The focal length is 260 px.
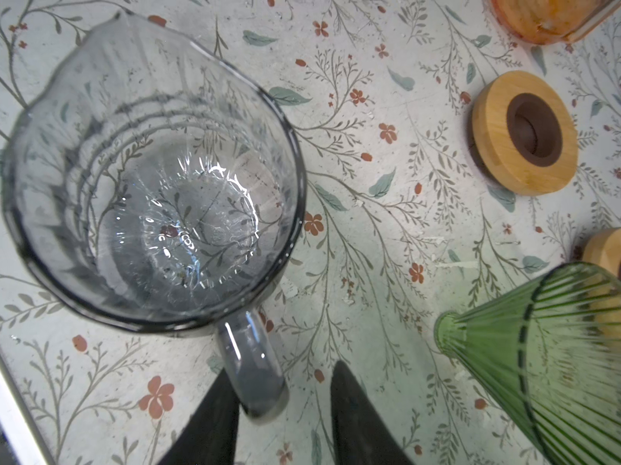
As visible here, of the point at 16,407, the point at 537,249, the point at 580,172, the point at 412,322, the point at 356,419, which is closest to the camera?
the point at 356,419

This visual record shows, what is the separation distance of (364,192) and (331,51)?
10.9 centimetres

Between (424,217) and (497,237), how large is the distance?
2.94 inches

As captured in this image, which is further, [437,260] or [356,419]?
[437,260]

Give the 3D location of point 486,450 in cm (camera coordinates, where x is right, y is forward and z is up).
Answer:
(12.7, 20.7, -14.9)

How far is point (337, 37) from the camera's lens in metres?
0.21

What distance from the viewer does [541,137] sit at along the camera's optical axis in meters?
0.24

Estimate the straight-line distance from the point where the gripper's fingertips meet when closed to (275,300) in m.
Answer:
0.07

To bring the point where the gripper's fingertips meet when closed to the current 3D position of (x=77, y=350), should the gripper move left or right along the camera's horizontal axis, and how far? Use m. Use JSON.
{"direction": "left", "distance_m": 0.114}

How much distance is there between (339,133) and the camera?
0.20 meters

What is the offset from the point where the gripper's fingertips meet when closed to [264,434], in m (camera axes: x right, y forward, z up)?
(-0.018, 0.061, -0.064)

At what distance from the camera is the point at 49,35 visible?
0.14m

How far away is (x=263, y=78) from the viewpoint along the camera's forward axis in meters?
0.18

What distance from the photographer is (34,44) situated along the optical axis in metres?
0.14

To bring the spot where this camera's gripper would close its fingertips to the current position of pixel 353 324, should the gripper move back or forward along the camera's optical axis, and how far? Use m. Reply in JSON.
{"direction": "forward", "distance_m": 0.089}

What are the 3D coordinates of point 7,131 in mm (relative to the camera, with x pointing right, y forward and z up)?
(-168, 128, 52)

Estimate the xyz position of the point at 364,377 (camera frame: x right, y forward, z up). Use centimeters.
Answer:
(3.5, 18.2, -9.1)

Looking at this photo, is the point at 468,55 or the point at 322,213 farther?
the point at 468,55

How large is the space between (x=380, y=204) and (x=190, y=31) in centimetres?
17.6

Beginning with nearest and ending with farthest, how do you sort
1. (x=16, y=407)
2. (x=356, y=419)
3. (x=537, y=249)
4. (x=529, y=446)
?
1. (x=356, y=419)
2. (x=16, y=407)
3. (x=529, y=446)
4. (x=537, y=249)

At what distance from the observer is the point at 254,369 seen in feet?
0.25

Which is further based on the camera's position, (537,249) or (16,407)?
(537,249)

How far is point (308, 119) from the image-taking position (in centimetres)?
19.2

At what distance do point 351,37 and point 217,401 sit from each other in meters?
0.25

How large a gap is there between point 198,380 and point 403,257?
0.16 metres

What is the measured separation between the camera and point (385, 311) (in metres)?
0.19

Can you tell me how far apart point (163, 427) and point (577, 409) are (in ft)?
0.75
